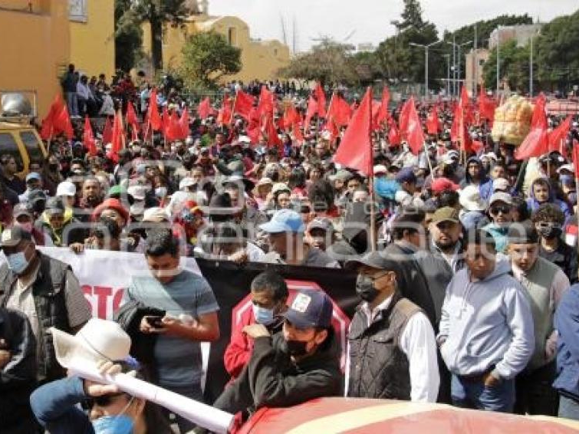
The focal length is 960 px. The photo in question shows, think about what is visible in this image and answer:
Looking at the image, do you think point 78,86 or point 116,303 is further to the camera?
point 78,86

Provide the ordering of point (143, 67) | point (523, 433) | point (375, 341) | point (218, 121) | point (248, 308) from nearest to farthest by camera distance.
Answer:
point (523, 433) → point (375, 341) → point (248, 308) → point (218, 121) → point (143, 67)

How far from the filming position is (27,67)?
25.4 metres

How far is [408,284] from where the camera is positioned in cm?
553

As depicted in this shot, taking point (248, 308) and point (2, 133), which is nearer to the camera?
point (248, 308)

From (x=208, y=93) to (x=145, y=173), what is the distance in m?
26.9

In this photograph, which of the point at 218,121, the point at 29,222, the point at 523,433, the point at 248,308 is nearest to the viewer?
the point at 523,433

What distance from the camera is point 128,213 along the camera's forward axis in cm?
797

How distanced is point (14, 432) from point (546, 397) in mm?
2952

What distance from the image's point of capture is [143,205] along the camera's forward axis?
9297mm

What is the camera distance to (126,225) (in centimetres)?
758

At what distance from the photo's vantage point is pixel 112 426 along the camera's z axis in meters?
3.53

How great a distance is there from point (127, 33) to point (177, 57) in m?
19.1

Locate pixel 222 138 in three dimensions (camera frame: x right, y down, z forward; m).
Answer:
(-1.37, -1.59, 19.44)

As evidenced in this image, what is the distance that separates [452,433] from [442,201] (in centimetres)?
512

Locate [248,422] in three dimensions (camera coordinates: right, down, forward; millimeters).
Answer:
(-142, 703, 3284)

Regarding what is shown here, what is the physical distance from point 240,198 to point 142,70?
37.2 meters

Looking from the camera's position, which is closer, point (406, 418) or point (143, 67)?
point (406, 418)

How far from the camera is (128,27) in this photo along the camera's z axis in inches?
1681

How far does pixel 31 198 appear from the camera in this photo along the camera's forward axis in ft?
31.0

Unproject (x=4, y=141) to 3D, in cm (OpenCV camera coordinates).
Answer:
(-389, -103, 1302)

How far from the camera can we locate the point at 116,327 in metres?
3.71

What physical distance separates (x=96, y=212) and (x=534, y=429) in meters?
5.10
